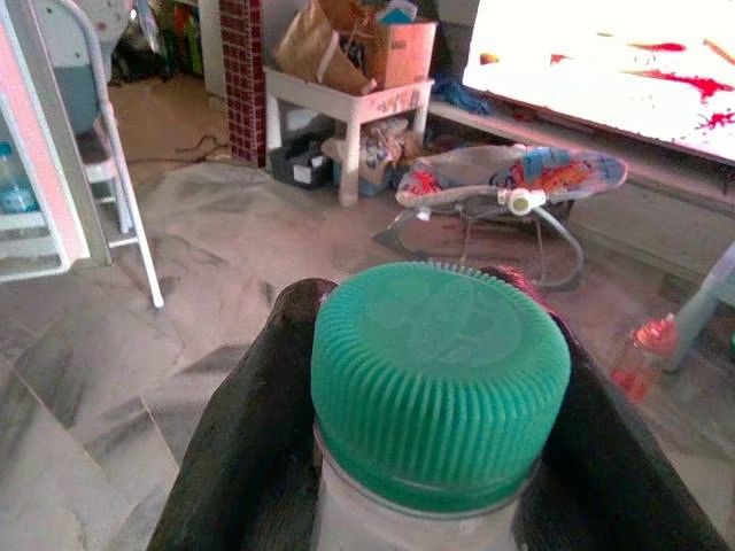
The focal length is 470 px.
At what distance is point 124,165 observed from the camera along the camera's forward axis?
3.478ft

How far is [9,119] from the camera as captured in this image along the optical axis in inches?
27.51

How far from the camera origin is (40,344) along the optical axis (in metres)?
1.081

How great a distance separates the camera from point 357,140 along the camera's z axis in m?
1.603

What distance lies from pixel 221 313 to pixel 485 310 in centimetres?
121.8

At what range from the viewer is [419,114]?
182.7 cm

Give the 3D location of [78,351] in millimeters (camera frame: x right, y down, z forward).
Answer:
(-673, 187, 1074)

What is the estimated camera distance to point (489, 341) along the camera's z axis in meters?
0.061

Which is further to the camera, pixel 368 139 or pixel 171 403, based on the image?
pixel 368 139

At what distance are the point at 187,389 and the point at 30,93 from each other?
2.054ft

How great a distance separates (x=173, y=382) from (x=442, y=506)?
1.083m

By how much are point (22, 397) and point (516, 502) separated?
119.6 centimetres

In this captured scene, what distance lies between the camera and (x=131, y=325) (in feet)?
3.784

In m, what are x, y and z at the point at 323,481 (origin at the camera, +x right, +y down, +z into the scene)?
(-0.006, 0.029, 0.063)

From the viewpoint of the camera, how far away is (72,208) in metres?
0.852

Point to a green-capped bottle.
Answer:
[440,379]

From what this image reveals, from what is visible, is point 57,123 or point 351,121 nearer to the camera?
point 57,123

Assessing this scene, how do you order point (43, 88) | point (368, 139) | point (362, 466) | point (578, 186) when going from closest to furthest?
point (362, 466), point (43, 88), point (578, 186), point (368, 139)
